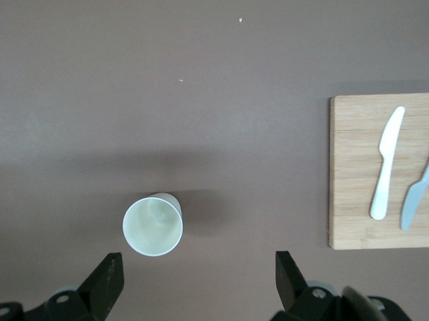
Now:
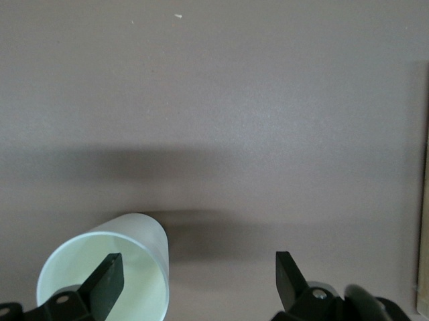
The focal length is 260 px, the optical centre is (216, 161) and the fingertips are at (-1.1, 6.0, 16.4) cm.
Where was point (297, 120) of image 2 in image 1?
[254, 134]
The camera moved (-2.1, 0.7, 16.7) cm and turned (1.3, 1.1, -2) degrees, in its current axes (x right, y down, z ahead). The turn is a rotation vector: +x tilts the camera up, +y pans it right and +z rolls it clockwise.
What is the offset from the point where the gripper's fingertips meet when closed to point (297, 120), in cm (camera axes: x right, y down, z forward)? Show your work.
Same point in image 1: (254, 134)
Lens distortion: small
Without the rotation = (254, 134) rotated by (-1.3, -1.1, 2) degrees = (250, 141)
Shift in x = 250 - 297 = -47 px
Pixels from centre = 250 - 216 = 34 px
Depth = (focal length · move right - pixels from centre · move ahead) / shift = (260 · (-2.1) - 34 · 16.7) / (-47) = (-546 - 567.8) / (-47) = -1113.8 / (-47) = 23.7 cm
Right of the camera ≈ 7.5 cm
Down from the camera ≈ -3.8 cm
From the fingertips = (right, down, depth) - fingertips = (7.5, -3.8, 23.7) - (-1.1, 6.0, 16.4) = (8.6, -9.8, 7.3) cm
Between the fingers? no
